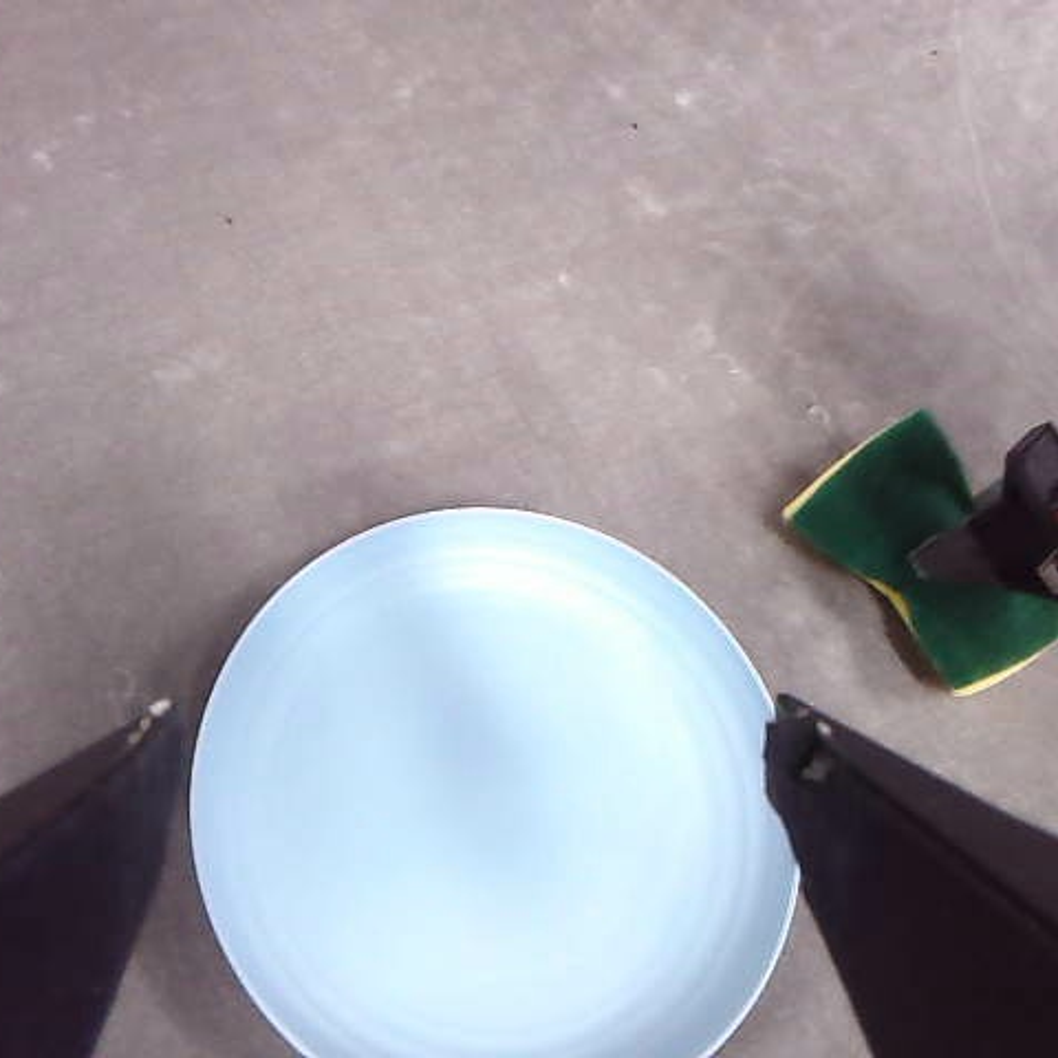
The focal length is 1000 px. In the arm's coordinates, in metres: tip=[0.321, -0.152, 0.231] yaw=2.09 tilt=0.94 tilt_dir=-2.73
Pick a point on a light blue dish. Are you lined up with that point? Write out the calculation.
Light blue dish: at (488, 836)
Spot straight below the gripper: (381, 992)
Error right in the image: about 0.034 m
Error up in the image: about 0.050 m
Image right, in the arm's axes = (cos(yaw), sin(yaw)) = (cos(2.09), sin(2.09)) = (-0.496, 0.868)
Image up, in the arm's axes = (-sin(yaw), cos(yaw)) = (-0.868, -0.496)
Move = error right * image right + error up * image up = 0.034 * (-0.496, 0.868) + 0.050 * (-0.868, -0.496) = (-0.060, 0.005) m
New position = tip + move = (0.321, -0.152) + (-0.060, 0.005) = (0.261, -0.147) m
Length of the move = sqrt((-0.060)^2 + 0.005^2) = 0.060 m
Lined up (within 0.02 m)? 0.060 >= 0.02, so no
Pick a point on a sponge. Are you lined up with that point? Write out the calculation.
Sponge: at (898, 490)
Spot straight below the gripper: (381, 992)
Error right in the image: about 0.202 m
Error up in the image: about 0.190 m
Image right, in the arm's axes = (cos(yaw), sin(yaw)) = (cos(2.09), sin(2.09)) = (-0.496, 0.868)
Image up, in the arm's axes = (-sin(yaw), cos(yaw)) = (-0.868, -0.496)
Move = error right * image right + error up * image up = 0.202 * (-0.496, 0.868) + 0.190 * (-0.868, -0.496) = (-0.265, 0.081) m
New position = tip + move = (0.321, -0.152) + (-0.265, 0.081) = (0.056, -0.071) m
Length of the move = sqrt((-0.265)^2 + 0.081^2) = 0.277 m
Lined up (within 0.02 m)? 0.277 >= 0.02, so no
